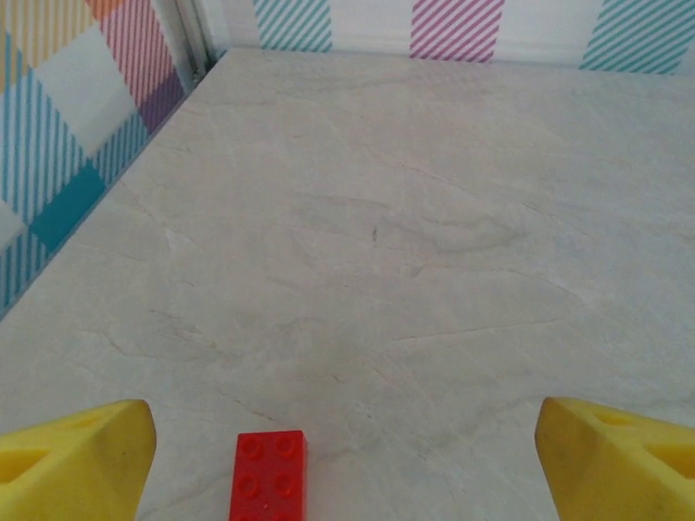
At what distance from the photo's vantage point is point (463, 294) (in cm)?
26.6

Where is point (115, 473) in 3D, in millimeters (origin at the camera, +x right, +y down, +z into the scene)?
(-43, 40, 80)

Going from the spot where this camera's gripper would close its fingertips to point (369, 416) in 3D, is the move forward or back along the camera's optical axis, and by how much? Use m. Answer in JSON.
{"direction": "forward", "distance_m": 0.129}

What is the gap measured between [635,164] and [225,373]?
341mm

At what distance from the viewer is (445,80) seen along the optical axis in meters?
0.423

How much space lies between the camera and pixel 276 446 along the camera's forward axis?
0.193 meters

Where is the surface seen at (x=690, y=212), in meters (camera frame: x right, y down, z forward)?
(0.246, -0.035, 0.297)

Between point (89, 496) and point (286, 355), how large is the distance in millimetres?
175

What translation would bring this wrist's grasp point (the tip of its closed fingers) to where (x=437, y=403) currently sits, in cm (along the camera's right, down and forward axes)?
(5.0, 3.9, 13.2)

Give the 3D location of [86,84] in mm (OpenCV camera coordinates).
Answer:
(-230, -161, 381)

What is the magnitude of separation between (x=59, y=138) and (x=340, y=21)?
30.0 centimetres

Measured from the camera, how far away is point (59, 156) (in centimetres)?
36.5

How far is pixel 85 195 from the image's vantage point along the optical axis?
15.67 inches

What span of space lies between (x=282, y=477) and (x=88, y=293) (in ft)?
0.614

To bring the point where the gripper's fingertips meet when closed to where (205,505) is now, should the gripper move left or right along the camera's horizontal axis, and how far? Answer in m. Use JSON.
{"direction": "left", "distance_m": 0.065}

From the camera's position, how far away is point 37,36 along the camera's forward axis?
0.330 m

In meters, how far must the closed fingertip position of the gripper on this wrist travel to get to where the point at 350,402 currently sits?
0.140

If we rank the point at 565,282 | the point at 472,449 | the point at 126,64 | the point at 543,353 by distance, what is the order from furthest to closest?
the point at 126,64
the point at 565,282
the point at 543,353
the point at 472,449

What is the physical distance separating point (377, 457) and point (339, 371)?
4.9 centimetres

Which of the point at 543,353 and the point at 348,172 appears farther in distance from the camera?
the point at 348,172

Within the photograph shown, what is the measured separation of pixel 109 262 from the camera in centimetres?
29.9

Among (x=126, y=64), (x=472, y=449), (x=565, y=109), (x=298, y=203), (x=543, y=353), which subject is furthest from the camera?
(x=126, y=64)

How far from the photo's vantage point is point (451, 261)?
0.927ft

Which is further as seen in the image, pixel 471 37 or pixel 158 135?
pixel 471 37

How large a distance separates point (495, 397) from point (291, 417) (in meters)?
0.108

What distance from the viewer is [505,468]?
20.3 cm

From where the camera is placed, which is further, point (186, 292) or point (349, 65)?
point (349, 65)
